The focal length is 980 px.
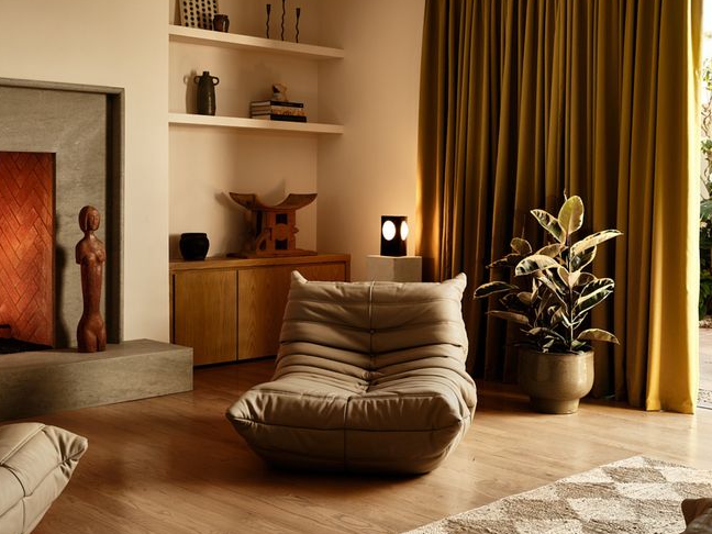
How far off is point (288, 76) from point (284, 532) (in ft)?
13.5

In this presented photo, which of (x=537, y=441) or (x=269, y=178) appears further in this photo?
(x=269, y=178)

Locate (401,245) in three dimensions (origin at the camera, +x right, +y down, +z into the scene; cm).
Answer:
(28, -13, 597)

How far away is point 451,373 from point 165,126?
2.48 meters

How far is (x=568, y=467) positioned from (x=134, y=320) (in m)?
2.77

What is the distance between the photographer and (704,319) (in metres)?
7.91

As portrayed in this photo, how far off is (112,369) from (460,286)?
1853 mm

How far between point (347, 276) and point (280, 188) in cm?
75

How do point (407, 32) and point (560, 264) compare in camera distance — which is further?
point (407, 32)

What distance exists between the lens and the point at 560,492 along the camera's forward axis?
11.4 feet

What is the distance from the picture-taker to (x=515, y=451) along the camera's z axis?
4.09 metres

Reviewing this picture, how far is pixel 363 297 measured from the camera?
4388 millimetres

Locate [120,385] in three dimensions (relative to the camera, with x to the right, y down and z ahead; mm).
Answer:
(-1189, 600, 5079)

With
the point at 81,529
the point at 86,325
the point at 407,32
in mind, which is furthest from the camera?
the point at 407,32

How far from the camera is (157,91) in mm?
5564

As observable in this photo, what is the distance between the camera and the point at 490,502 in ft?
11.1

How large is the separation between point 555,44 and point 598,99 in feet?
1.37

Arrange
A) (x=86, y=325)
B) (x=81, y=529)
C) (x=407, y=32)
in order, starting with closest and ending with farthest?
(x=81, y=529) < (x=86, y=325) < (x=407, y=32)

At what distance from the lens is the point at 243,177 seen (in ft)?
21.3

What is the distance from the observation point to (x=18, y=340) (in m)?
5.50

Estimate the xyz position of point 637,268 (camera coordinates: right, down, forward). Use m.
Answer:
(1.43, 0.01, 4.90)

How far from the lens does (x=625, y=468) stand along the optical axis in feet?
12.4

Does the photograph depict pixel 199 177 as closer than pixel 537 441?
No
